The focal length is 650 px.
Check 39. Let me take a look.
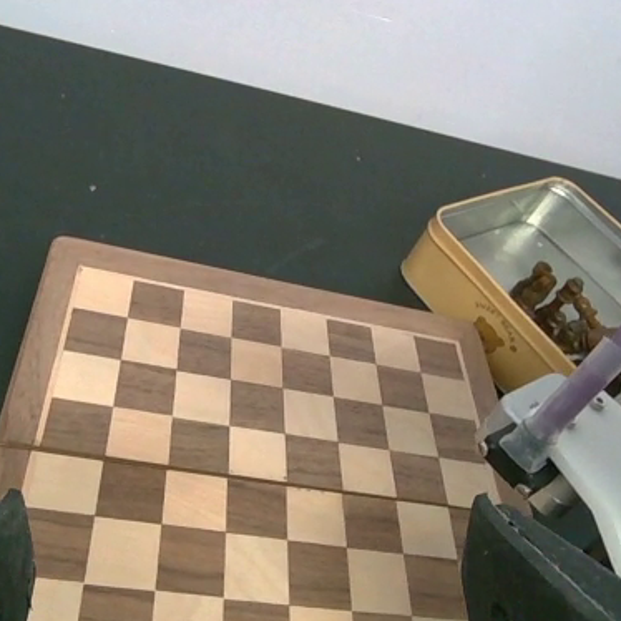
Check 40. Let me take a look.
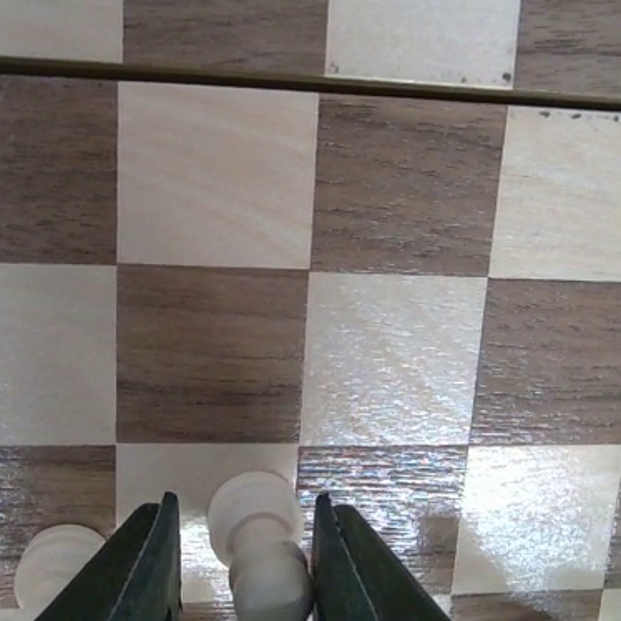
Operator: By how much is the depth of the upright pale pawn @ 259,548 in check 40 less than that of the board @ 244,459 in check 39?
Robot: 245 mm
